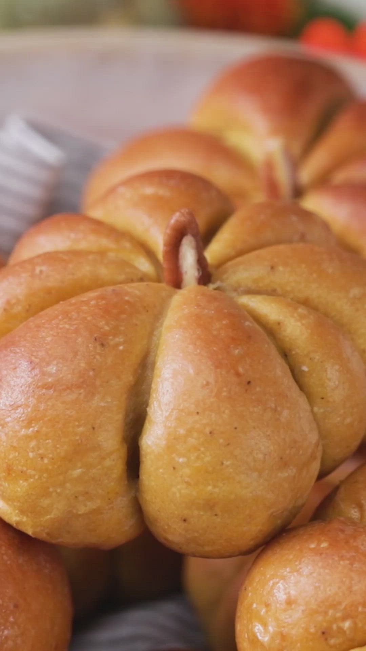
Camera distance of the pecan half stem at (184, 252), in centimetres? 26.5 cm
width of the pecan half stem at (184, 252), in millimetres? 8 mm
